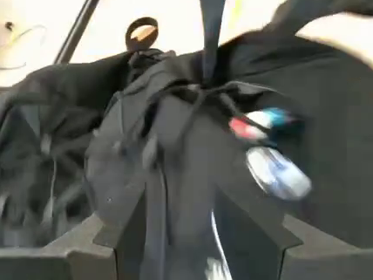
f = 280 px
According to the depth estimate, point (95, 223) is 66 mm from the camera.
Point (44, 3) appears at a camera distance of 2571 mm.
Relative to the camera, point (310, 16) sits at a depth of 210 mm.
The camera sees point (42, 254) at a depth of 33 mm.
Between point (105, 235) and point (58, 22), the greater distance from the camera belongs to point (58, 22).
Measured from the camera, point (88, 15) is 589 mm away.
